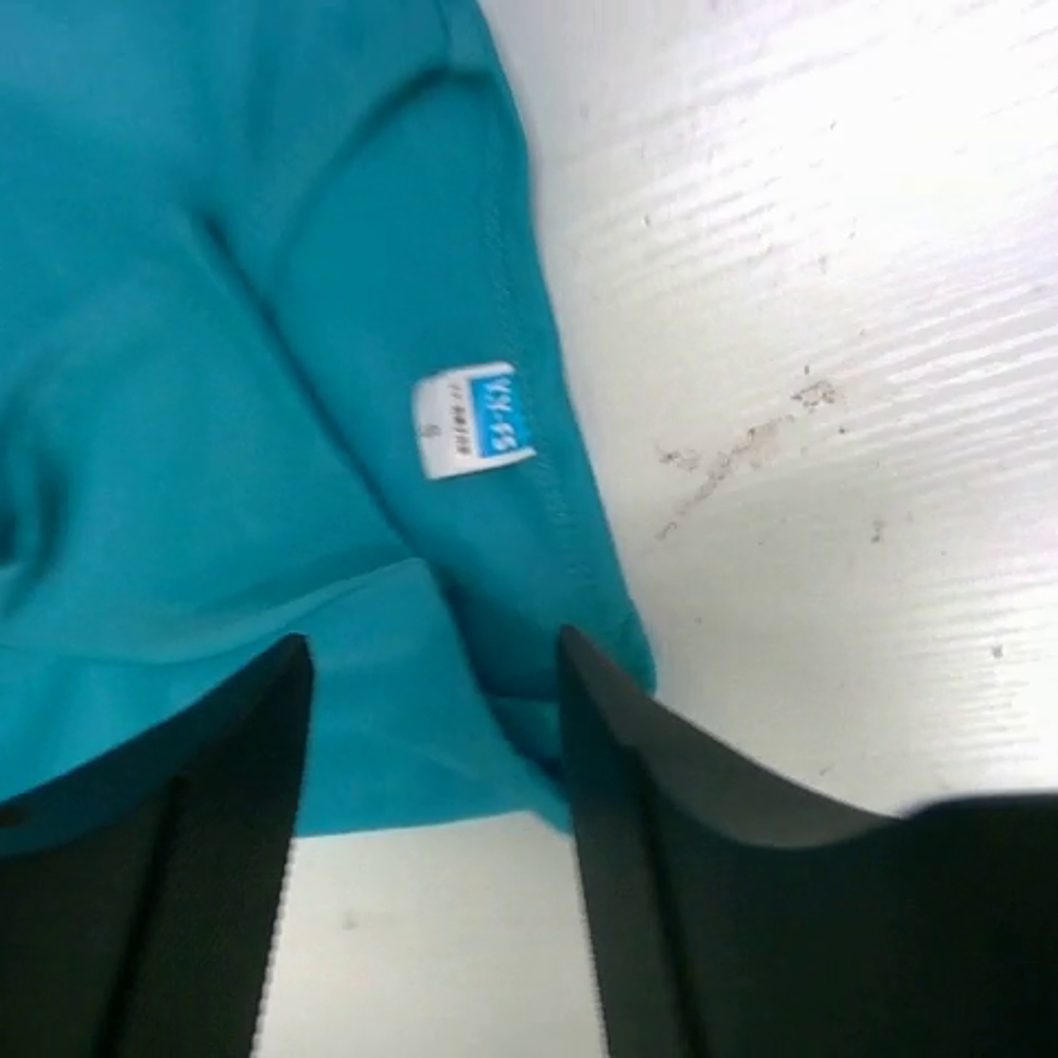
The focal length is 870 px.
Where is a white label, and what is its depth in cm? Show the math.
Position in the image: (468, 408)
Edges: (418, 430), (521, 409)
Size in the image = √((521 - 418)² + (430 - 409)²) = 105 px
Actual size ≈ 2.7 cm
Distance = focal length · actual size / size in the image = 870 · 2.7 / 105 = 22.4 cm
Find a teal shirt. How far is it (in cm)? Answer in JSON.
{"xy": [115, 274], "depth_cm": 24.2}
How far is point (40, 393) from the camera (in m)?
0.259
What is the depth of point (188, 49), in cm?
22.1
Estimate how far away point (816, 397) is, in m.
0.191
